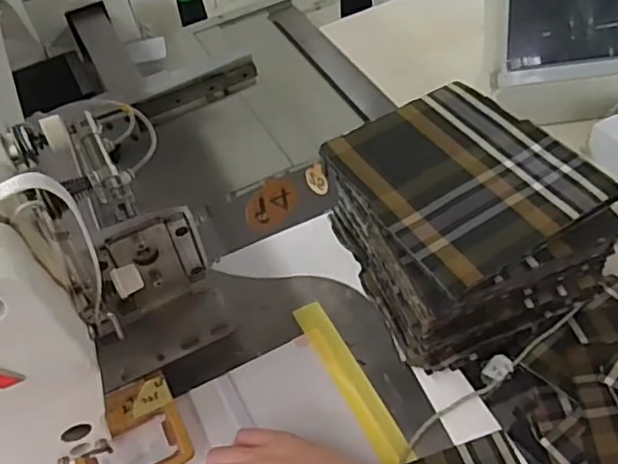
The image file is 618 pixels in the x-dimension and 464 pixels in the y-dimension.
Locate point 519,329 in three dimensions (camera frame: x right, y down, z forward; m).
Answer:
(0.168, 0.078, 0.505)

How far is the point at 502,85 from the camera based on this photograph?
668 millimetres

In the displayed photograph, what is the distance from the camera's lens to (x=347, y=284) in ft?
1.83

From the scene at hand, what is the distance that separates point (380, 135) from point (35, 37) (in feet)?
1.69

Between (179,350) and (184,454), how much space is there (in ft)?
0.26

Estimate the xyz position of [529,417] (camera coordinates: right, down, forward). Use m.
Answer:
(0.162, 0.136, 0.464)

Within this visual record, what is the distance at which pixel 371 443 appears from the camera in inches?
18.22

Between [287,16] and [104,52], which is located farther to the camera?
[287,16]

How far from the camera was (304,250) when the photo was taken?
1.898 feet

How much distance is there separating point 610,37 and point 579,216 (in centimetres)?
31.7

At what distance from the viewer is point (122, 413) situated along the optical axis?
47.3cm

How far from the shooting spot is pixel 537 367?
0.49 meters

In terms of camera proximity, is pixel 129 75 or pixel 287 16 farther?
pixel 287 16

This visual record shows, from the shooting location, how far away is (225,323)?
501 millimetres

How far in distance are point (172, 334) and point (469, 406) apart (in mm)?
241

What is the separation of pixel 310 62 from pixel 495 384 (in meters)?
0.47

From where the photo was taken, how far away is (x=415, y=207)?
452 mm

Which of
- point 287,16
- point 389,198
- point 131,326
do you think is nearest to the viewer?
point 389,198

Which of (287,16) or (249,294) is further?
(287,16)

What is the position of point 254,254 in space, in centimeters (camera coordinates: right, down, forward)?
(-5.0, 2.1, 58.1)

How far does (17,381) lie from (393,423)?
0.896ft

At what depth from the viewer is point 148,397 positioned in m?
0.48

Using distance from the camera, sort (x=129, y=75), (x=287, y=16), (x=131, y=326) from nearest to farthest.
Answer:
(x=131, y=326)
(x=129, y=75)
(x=287, y=16)
